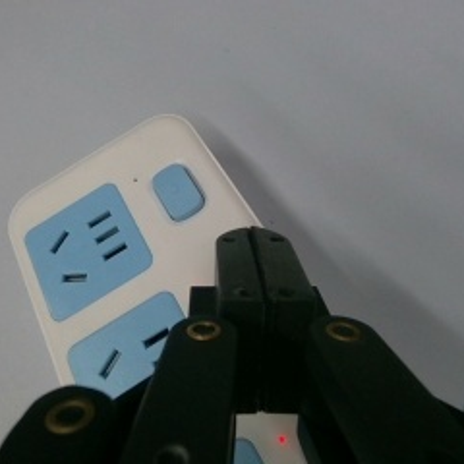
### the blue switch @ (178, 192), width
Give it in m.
0.012

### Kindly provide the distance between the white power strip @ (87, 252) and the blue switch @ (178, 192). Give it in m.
0.033

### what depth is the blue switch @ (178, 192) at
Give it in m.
0.126

